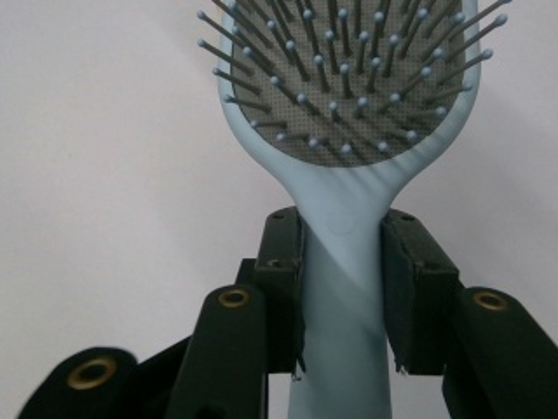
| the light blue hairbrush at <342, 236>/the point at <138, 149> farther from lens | point at <138, 149> |
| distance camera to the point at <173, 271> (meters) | 0.218 |
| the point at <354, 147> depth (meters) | 0.083 |
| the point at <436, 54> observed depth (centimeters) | 7.9 |
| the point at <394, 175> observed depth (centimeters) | 8.3 |
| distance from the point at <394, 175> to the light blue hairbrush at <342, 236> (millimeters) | 18 |
